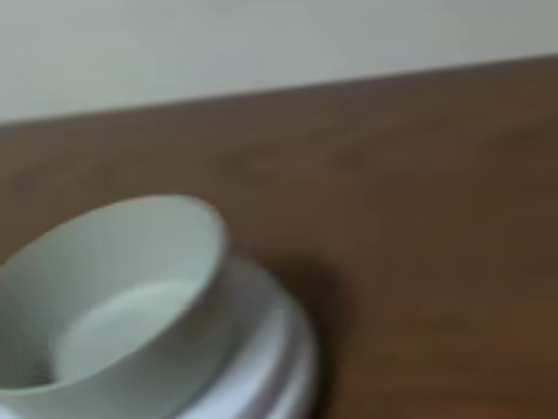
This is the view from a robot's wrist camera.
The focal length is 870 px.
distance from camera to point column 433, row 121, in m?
0.556
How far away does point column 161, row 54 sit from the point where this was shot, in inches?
28.1
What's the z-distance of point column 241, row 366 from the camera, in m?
0.373
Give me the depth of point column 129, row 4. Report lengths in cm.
69.6
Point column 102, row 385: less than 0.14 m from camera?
No.
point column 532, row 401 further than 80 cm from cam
No.
